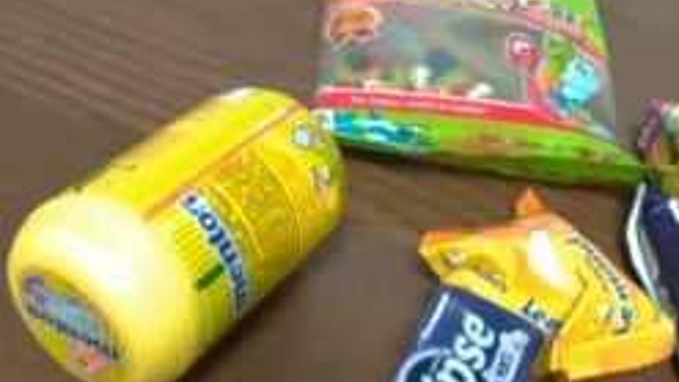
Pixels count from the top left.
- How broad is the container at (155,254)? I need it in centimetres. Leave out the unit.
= 5.3
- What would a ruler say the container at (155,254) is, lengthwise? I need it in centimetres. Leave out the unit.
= 10.0
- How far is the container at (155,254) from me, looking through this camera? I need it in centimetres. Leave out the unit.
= 22.2
